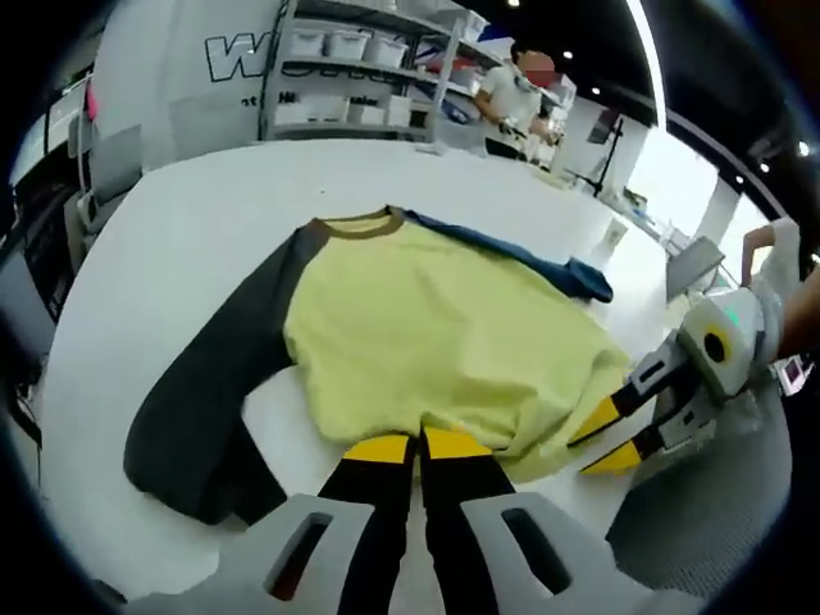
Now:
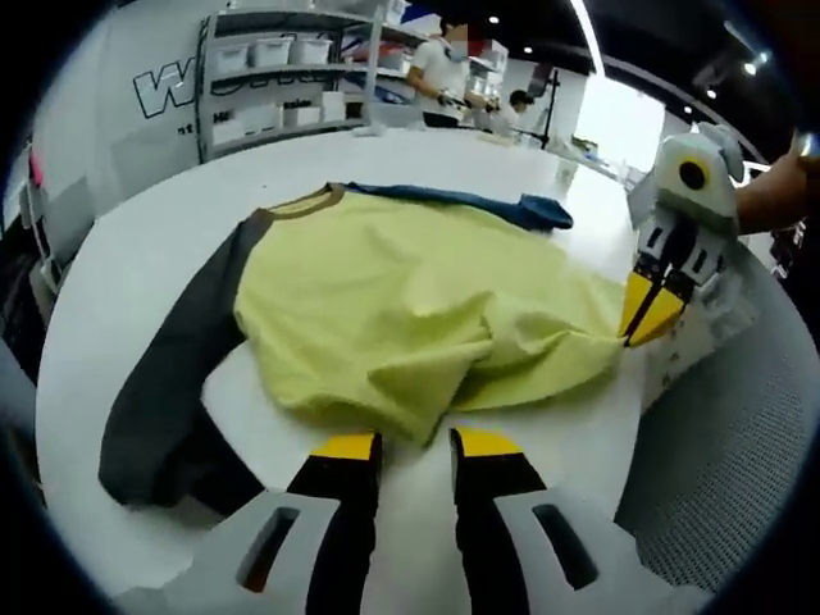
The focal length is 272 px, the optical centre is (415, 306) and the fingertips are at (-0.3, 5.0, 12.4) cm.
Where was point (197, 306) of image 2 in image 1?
[245, 316]
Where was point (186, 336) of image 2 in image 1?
[229, 345]
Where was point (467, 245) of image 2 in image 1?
[512, 306]
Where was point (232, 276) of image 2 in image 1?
[284, 290]
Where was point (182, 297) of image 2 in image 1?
[229, 301]
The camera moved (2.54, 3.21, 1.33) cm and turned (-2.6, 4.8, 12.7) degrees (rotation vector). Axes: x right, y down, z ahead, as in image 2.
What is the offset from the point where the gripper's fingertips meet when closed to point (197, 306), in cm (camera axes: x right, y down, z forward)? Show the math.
In image 1: (245, 316)
Lens distortion: too large to triangulate
Depth ~ 17.3 cm
Right of the camera ~ -18.1 cm
Down from the camera ~ 0.1 cm
Offset = (right, down, depth) - fingertips = (-18.1, 0.1, 17.3) - (-0.3, 5.0, 12.4) = (-17.8, -4.9, 4.9) cm
Between the fingers? no
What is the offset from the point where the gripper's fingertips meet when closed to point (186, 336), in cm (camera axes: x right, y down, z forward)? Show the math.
In image 1: (229, 345)
Lens distortion: too large to triangulate
Depth ~ 15.0 cm
Right of the camera ~ -17.2 cm
Down from the camera ~ 2.3 cm
Offset = (right, down, depth) - fingertips = (-17.2, 2.3, 15.0) - (-0.3, 5.0, 12.4) = (-16.9, -2.7, 2.6) cm
Between the fingers? no
